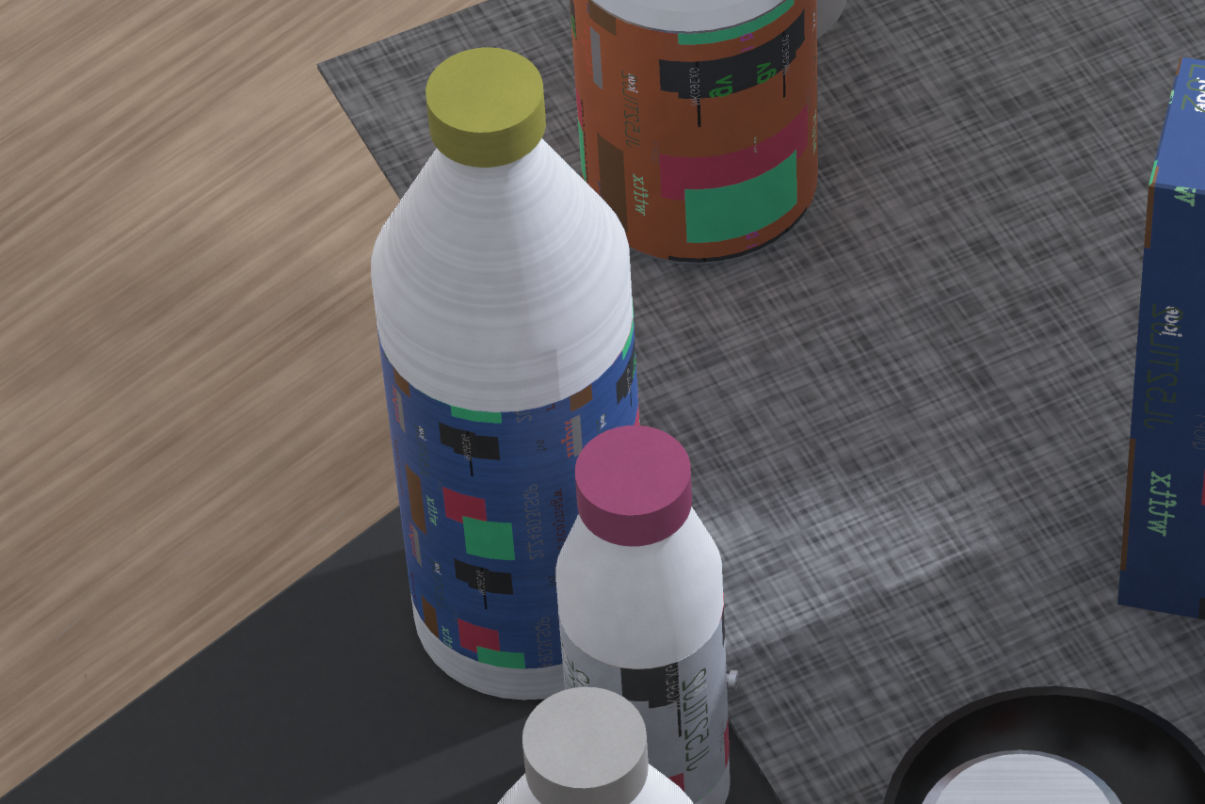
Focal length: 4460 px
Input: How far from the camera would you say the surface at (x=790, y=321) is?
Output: 1.37 m
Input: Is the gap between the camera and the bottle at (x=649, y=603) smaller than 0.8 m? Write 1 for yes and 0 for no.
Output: 0
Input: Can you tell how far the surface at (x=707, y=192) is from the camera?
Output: 1.35 m
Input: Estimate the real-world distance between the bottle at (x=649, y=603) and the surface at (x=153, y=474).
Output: 1.02 m
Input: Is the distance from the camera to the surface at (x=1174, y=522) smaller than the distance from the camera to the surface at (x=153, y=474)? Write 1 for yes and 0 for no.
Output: 1
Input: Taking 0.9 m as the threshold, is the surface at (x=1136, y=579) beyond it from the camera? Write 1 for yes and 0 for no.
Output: 1
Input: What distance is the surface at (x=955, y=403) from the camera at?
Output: 1.34 m
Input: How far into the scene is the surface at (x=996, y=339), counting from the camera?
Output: 1.36 m
